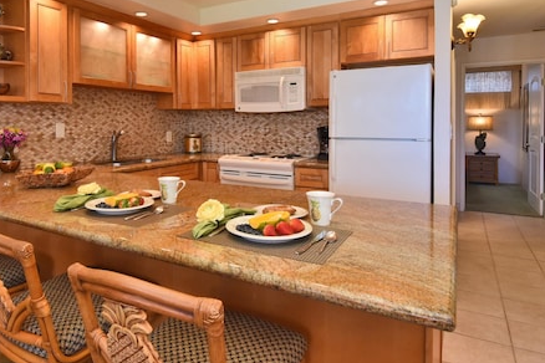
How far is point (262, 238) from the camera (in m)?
1.092
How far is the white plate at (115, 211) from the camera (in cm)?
143.2
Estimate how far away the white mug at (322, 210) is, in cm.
123.8
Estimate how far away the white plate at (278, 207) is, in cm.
137.6
